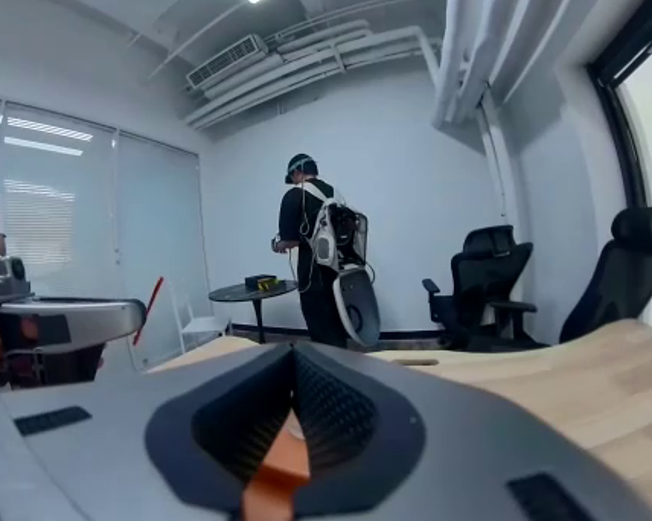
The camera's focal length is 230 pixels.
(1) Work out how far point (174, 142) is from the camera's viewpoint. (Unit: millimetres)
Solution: 2061 millimetres
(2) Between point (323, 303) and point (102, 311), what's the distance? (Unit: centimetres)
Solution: 128.5 centimetres
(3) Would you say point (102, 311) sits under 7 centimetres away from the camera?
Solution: no
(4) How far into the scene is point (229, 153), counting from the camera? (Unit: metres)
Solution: 2.490 metres
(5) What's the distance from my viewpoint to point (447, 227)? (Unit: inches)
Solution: 76.6 inches
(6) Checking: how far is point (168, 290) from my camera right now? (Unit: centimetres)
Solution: 205.2 centimetres
